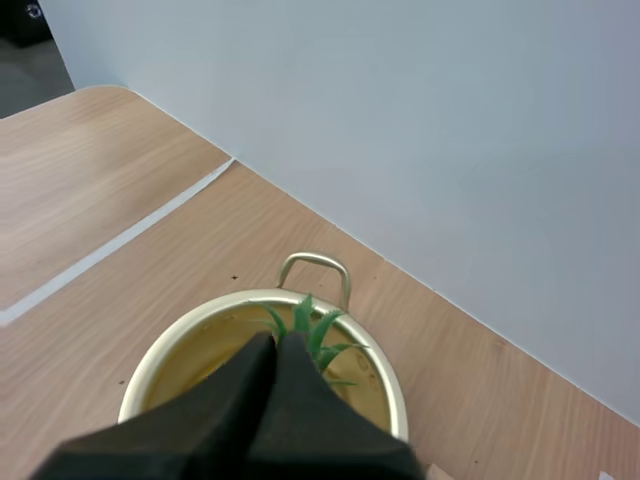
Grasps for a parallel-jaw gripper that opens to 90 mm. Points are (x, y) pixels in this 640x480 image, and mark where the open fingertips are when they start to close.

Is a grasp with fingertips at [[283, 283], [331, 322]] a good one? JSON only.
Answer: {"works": false, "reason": "slips"}

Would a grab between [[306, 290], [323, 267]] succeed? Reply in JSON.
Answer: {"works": true}

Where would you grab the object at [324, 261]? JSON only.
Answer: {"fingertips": [[314, 296], [333, 270]]}

